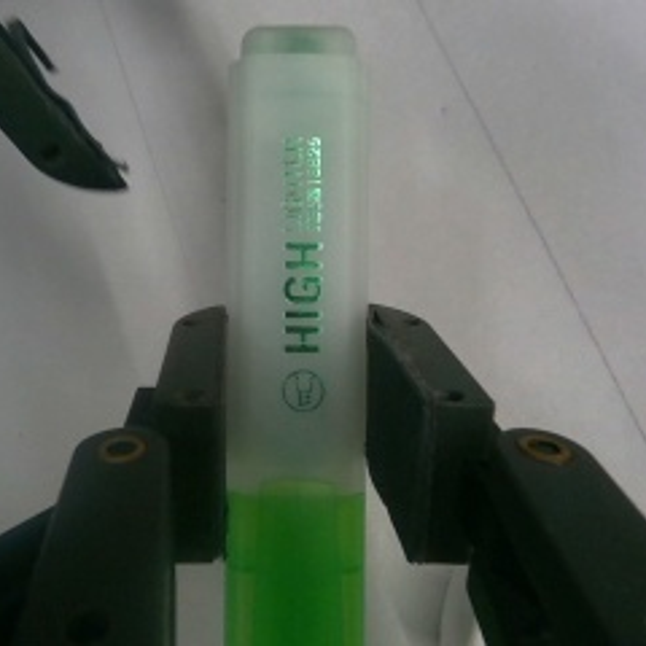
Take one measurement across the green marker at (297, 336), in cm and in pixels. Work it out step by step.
True size ≈ 1.9 cm
Edge pixels: (230, 336), (362, 336)
Apparent size = 362 − 230 = 132 px
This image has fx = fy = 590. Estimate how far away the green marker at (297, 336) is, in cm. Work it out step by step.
Distance = focal length × true size ÷ apparent size = 590 × 1.9 ÷ 132 = 8.5 cm
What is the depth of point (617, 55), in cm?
16.6
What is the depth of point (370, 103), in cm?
16.9
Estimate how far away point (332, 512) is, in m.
0.08
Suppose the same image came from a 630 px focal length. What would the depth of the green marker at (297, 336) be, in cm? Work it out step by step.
Distance = focal length × true size ÷ apparent size = 630 × 1.9 ÷ 132 = 9.1 cm
